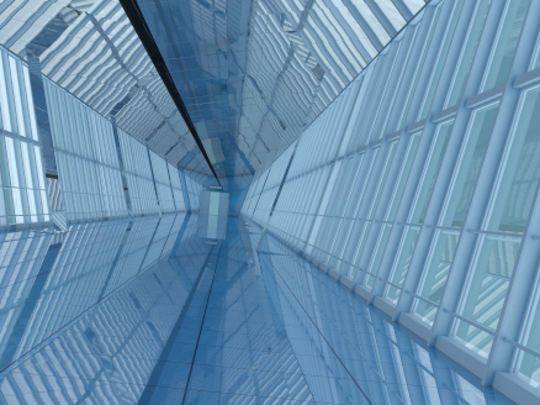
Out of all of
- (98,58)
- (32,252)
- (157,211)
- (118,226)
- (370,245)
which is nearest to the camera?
(370,245)

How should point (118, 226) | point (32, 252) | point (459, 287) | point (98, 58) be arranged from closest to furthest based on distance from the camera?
point (459, 287) < point (32, 252) < point (98, 58) < point (118, 226)

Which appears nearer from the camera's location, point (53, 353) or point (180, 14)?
point (53, 353)

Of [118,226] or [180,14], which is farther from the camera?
[118,226]

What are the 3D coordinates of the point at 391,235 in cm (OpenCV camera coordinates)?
(147, 34, 1356)

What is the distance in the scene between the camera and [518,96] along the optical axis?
9619 mm

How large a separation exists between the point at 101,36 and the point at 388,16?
5294mm

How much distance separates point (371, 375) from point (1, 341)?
2402 mm

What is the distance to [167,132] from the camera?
48063 mm

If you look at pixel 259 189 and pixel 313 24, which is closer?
pixel 313 24

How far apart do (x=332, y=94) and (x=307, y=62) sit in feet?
8.17

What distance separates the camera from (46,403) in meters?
5.46

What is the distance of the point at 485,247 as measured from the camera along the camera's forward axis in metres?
20.9

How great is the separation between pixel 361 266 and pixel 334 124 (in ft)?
35.6

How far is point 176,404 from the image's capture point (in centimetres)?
578

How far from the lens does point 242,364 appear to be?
7394mm

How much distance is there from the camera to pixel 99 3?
15.3 metres

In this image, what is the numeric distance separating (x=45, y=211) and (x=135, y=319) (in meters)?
17.0

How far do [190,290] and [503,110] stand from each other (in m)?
4.79

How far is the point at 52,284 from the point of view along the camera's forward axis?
1194 centimetres

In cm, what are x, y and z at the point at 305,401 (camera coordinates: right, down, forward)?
(18, 100, 625)

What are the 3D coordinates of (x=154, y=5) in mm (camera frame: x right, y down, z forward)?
(-1651, -2719, 14986)

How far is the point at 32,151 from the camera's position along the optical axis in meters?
25.9
